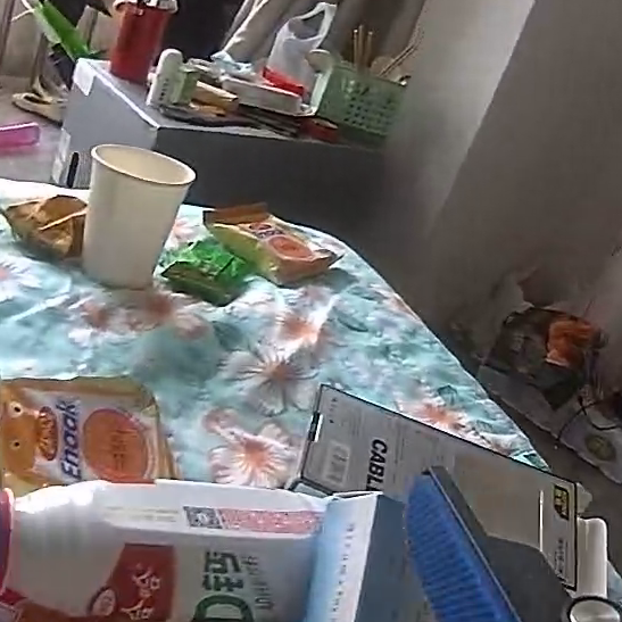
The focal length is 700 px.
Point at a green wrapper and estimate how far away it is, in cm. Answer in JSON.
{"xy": [205, 267], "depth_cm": 52.9}
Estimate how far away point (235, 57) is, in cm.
148.0
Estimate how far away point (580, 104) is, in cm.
149.2
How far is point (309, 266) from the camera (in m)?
0.59
